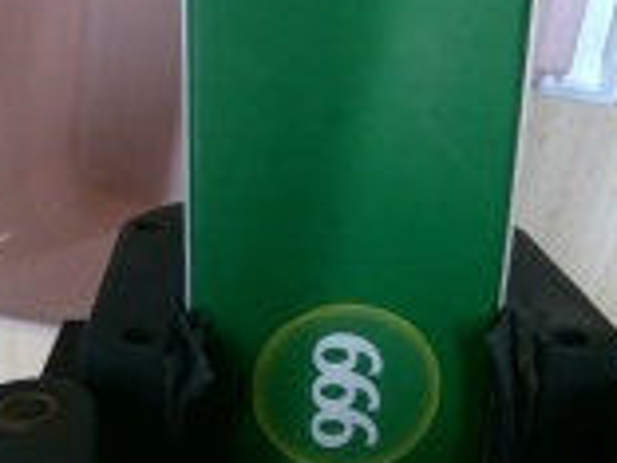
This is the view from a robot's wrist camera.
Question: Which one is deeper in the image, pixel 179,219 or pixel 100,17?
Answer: pixel 100,17

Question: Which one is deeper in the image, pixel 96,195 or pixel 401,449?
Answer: pixel 96,195

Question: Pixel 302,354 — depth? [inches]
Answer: 3.3 inches

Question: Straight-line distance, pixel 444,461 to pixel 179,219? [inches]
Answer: 1.9 inches

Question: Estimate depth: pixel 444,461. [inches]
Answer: 3.5 inches

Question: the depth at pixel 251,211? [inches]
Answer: 3.2 inches

